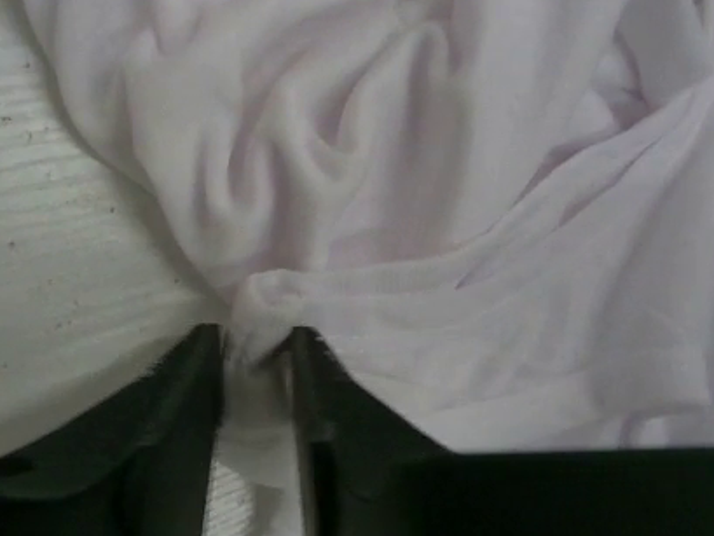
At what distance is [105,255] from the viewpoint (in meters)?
0.15

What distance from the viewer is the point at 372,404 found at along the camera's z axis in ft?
0.32

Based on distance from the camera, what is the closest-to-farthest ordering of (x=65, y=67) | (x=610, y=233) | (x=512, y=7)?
(x=65, y=67), (x=512, y=7), (x=610, y=233)

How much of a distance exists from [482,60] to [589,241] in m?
0.07

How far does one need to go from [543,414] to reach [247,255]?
0.10 meters

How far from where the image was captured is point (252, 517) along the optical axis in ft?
0.55

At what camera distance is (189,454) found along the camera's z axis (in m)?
0.11

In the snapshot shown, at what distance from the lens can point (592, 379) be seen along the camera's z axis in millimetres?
204

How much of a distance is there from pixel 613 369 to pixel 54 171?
0.16m

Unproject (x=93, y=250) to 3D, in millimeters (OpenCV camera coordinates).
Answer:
(-59, -4, 148)

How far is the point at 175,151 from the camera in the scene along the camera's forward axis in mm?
141

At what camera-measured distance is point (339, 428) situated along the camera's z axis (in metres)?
0.09

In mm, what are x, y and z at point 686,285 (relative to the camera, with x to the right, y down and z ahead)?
(98, 5, 215)

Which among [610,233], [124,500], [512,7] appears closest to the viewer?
[124,500]

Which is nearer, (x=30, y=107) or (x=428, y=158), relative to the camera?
(x=30, y=107)

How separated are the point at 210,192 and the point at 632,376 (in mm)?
136

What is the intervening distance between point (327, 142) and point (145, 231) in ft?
0.15

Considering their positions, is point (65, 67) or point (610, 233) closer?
point (65, 67)

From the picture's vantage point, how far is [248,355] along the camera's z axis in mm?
153

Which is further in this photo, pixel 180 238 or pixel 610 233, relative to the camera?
pixel 610 233

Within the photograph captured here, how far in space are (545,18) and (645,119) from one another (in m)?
0.06

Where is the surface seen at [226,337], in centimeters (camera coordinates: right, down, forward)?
(-3.1, 1.6, 15.6)

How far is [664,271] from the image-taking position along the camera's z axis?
0.21 meters
